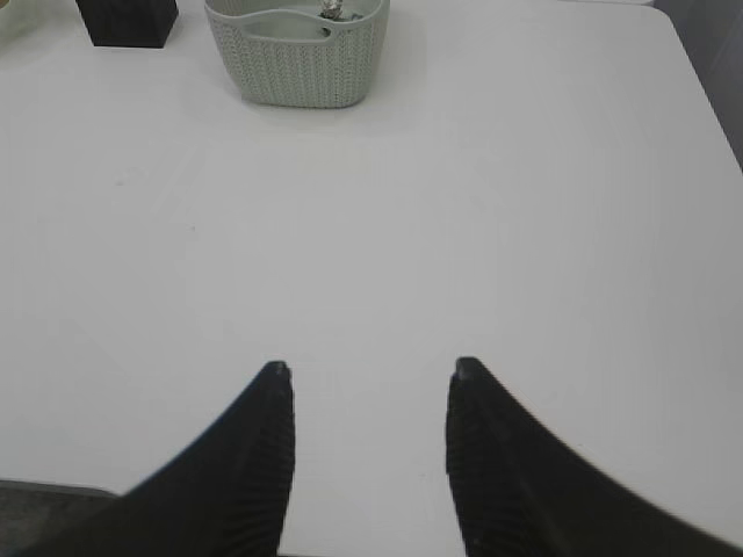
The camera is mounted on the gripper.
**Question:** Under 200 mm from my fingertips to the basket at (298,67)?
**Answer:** no

